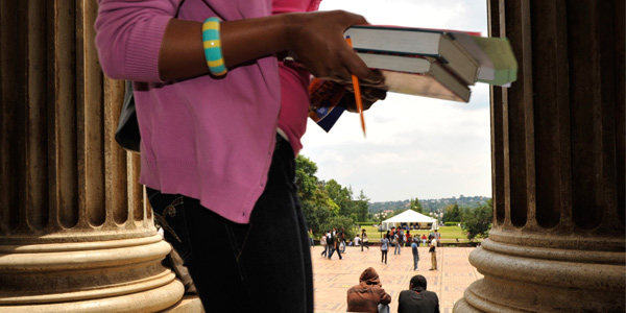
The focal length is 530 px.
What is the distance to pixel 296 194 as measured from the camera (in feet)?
3.46

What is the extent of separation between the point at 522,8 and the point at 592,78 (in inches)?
23.3

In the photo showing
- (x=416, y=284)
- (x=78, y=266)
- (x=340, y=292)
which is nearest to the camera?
(x=78, y=266)

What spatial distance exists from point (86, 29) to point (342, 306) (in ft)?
37.9

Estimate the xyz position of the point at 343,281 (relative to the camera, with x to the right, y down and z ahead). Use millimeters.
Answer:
(1129, 4572, 19578)

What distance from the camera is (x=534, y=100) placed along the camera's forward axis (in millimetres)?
2936

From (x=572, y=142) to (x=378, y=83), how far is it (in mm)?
2215

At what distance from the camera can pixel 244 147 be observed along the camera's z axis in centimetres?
89

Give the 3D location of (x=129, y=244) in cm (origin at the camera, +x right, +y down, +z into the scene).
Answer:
(-119, 57, 348)

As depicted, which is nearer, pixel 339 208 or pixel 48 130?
pixel 48 130

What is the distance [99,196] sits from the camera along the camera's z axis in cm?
359

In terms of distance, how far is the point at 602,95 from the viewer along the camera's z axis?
2709 mm

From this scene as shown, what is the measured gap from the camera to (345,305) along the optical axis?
14.0 meters

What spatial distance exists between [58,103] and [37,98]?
149mm

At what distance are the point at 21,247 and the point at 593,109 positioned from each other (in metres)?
3.36

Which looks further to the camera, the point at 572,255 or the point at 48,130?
the point at 48,130

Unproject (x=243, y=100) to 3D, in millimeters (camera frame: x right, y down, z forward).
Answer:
(-121, -97, 928)

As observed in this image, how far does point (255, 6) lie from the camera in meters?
0.97

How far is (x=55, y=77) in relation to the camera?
3527 millimetres

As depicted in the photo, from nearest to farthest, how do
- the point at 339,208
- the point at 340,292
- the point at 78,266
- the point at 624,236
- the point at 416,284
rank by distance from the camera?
the point at 624,236, the point at 78,266, the point at 416,284, the point at 340,292, the point at 339,208

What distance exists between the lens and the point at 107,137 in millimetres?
3609

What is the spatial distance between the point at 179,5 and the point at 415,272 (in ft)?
73.5

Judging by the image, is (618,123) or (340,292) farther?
(340,292)
